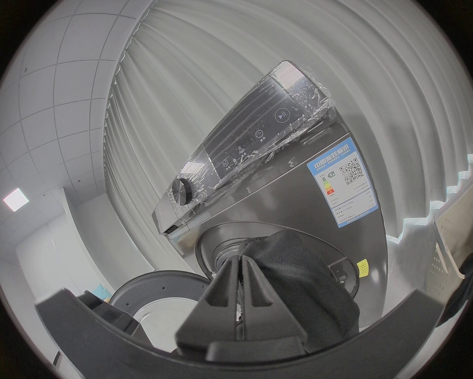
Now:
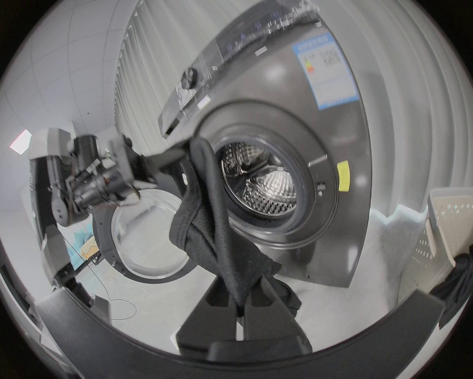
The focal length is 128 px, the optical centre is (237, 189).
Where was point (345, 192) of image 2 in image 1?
[364, 276]
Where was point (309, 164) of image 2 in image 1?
[329, 265]
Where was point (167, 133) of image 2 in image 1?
[166, 232]
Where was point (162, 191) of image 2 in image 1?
[175, 298]
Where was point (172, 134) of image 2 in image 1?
[172, 235]
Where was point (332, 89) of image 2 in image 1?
[352, 206]
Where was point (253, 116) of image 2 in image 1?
[264, 234]
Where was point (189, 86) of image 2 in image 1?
[183, 201]
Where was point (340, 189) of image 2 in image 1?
[360, 276]
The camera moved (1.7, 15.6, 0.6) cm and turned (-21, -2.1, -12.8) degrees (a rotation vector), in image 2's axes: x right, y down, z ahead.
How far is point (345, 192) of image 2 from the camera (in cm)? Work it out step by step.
Same point in image 1: (364, 276)
Lens distortion: too large to triangulate
Depth ≈ 19.7 cm
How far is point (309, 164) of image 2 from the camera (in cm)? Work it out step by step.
Same point in image 1: (329, 265)
Lens distortion: too large to triangulate
Depth ≈ 22.5 cm
